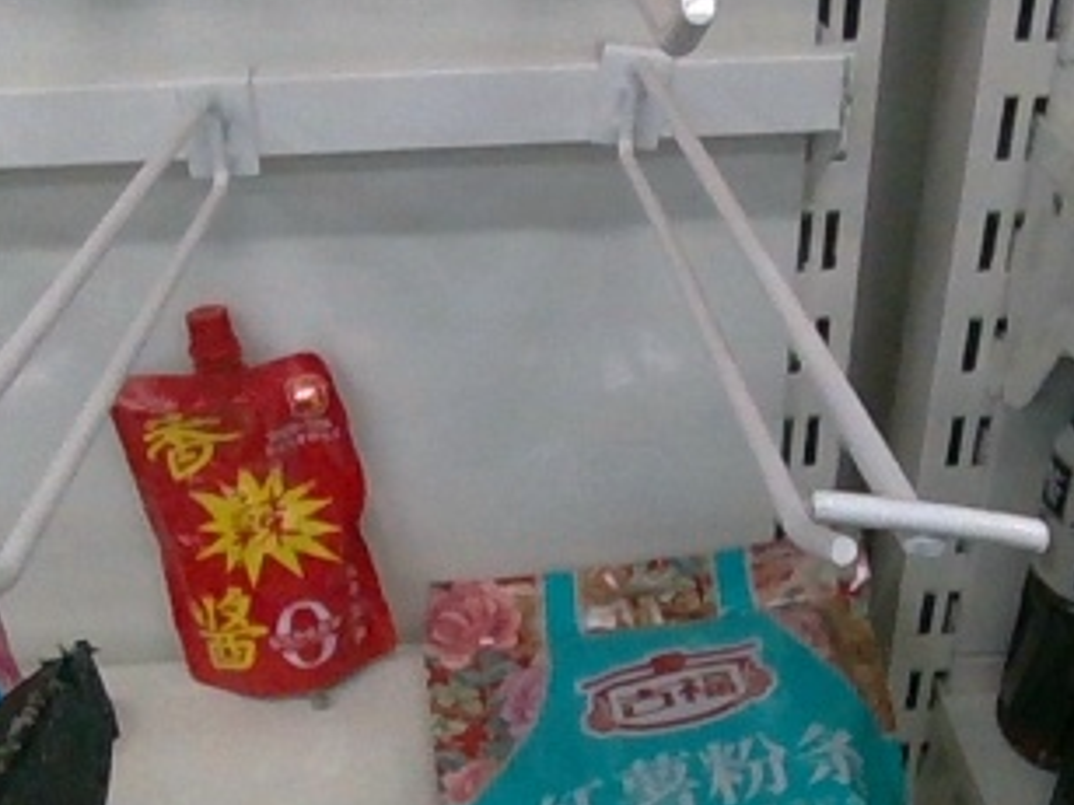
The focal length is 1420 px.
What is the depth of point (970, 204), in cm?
57.7
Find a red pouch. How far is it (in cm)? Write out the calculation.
Location: (236, 449)
Opposite edges: (155, 531), (363, 468)
Size in pixels = sqrt((363 - 155)^2 + (531 - 468)^2) = 217 px
Real size: about 9.0 cm
Depth = focal length * real size / size in pixels = 1420 * 9.0 / 217 = 58.9 cm
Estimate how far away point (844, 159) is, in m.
0.57
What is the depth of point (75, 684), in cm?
9.4
